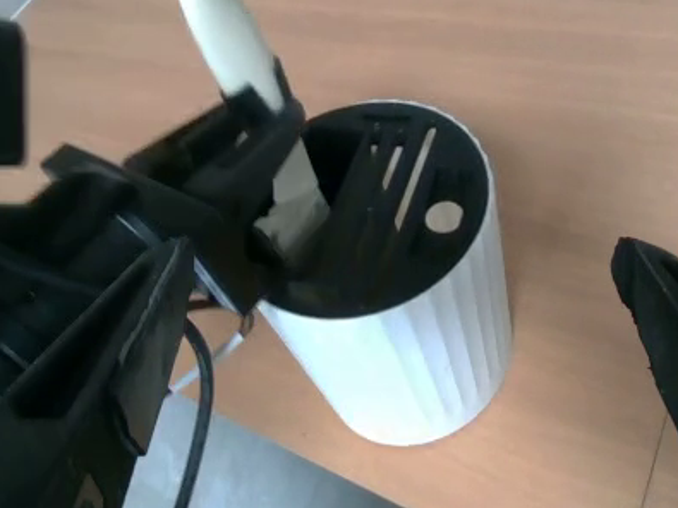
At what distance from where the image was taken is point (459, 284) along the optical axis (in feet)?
1.00

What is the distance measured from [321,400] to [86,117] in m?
0.60

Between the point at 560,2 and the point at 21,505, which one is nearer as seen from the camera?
the point at 21,505

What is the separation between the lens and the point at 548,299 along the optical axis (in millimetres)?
467

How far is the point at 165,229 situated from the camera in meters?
0.25

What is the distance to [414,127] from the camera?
33.8 centimetres

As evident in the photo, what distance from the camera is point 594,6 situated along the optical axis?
0.63 meters

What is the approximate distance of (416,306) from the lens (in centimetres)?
29.7

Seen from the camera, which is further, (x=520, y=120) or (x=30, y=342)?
(x=520, y=120)

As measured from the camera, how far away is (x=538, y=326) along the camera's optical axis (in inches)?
17.98

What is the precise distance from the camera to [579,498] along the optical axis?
15.02 inches

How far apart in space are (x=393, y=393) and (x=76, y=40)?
92.3 cm

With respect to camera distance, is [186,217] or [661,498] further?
[661,498]

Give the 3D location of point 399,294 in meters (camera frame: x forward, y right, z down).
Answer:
(0.296, 0.032, 0.021)

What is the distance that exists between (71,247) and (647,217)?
0.45 m

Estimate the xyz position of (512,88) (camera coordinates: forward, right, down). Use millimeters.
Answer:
(617, 192, -183)

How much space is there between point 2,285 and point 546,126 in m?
0.51
